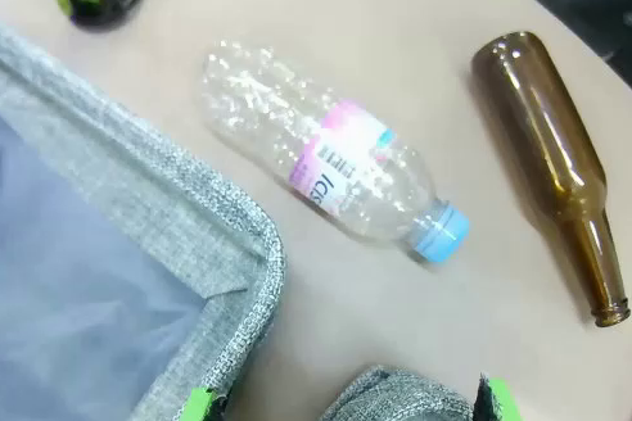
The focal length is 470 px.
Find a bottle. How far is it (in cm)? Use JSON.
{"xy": [325, 145], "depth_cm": 22.3}
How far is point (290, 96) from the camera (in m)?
0.24
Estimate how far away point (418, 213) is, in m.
0.24
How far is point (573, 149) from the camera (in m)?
0.25
